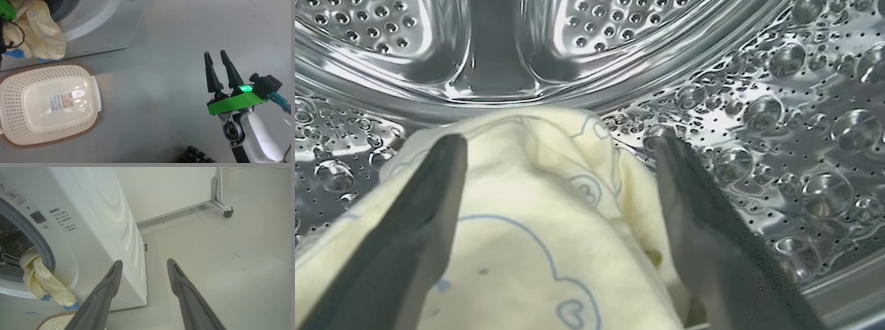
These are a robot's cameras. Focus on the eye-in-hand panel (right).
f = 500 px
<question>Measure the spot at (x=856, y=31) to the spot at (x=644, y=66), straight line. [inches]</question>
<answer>Around 6.0 inches.</answer>
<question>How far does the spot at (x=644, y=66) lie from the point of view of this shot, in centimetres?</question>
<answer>About 39.8 centimetres from the camera.</answer>
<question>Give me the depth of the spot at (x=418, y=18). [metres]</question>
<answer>Looks like 0.351 metres.</answer>
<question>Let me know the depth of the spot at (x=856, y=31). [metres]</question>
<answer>It's 0.297 metres away.</answer>
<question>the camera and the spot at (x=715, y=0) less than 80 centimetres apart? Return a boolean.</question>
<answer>true</answer>
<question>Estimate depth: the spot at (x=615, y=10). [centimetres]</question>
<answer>Estimated at 37.3 centimetres.</answer>
